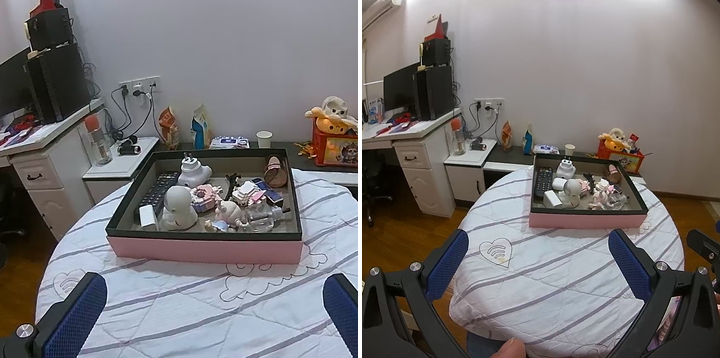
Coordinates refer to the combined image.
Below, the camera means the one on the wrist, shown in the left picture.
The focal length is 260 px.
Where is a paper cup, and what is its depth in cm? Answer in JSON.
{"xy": [264, 138], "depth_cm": 118.1}
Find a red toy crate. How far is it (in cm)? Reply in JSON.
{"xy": [348, 150], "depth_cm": 101.2}
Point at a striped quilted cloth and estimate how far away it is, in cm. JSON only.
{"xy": [218, 334], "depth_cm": 27.7}
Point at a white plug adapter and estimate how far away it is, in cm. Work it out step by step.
Position in the image: (192, 171)
Edges: (181, 170), (210, 176)
Size in the image = sqrt((210 - 181)^2 + (176 - 170)^2) = 30 px
Real size ≈ 5.9 cm
Depth = focal length * real size / size in the image = 260 * 5.9 / 30 = 51.1 cm
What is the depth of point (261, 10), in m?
0.923
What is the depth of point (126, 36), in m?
1.084
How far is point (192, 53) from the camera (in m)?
1.108
